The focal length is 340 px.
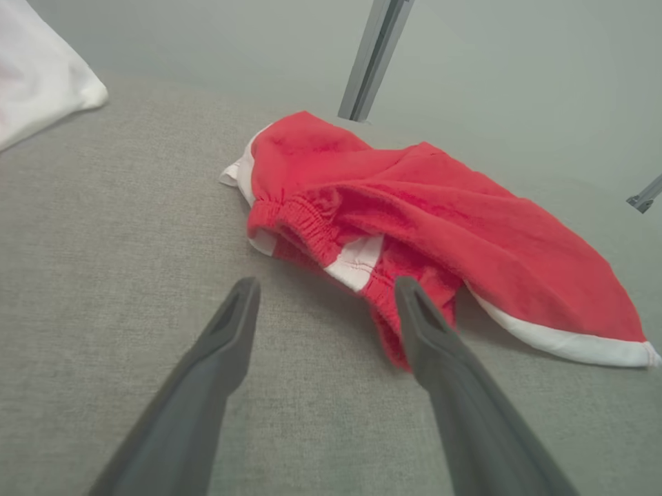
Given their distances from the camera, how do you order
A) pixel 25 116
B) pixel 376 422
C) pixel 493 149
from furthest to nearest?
pixel 493 149
pixel 25 116
pixel 376 422

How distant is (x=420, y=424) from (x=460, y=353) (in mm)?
119

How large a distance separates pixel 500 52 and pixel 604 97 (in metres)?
0.316

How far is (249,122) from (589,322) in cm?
31.6

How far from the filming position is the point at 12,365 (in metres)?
0.133

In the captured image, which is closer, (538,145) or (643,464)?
(643,464)

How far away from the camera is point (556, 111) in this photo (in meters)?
0.788

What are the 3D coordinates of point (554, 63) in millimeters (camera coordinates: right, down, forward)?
(474, -393, 697)

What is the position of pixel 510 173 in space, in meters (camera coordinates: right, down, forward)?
(0.238, -0.100, 0.449)

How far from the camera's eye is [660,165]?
0.950 m

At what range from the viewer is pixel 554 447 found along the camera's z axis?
0.187 m

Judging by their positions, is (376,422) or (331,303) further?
(331,303)

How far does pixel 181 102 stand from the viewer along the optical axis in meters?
0.313

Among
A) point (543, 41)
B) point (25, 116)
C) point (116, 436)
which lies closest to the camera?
point (116, 436)

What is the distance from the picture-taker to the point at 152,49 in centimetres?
56.7

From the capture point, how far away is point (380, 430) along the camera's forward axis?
16.4cm

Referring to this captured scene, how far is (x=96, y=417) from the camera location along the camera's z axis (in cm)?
13.2

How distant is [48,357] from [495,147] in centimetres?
93.4

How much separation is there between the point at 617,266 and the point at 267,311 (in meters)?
0.362

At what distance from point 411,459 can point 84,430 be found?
0.138m

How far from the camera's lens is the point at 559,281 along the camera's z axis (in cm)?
22.6

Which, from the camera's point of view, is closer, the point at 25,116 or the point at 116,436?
the point at 116,436

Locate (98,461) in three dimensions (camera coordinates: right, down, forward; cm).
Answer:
(-8.6, 7.9, 12.4)
